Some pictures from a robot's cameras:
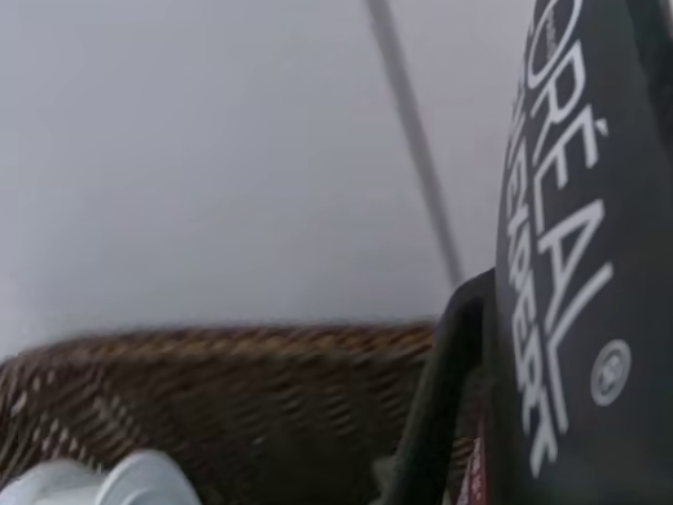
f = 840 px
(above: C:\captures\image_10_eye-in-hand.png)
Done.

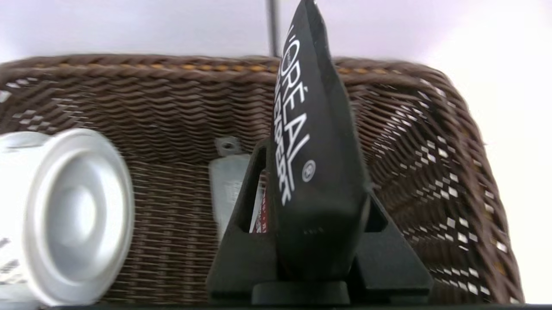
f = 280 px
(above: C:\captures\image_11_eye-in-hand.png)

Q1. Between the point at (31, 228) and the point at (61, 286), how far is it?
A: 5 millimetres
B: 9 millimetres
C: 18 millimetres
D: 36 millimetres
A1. D

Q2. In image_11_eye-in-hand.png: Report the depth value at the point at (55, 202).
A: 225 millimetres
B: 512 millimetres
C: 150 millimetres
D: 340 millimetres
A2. C

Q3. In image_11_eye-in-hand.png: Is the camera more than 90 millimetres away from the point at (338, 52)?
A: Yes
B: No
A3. A

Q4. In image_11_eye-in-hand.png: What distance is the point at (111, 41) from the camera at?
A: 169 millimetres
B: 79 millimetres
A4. A

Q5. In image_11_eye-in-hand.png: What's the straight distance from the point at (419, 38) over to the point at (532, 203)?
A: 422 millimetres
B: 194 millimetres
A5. B

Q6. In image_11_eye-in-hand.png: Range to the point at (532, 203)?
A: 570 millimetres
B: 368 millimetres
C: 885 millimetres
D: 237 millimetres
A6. D

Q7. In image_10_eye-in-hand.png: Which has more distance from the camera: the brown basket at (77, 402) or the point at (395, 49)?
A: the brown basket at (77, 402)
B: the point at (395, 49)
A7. A

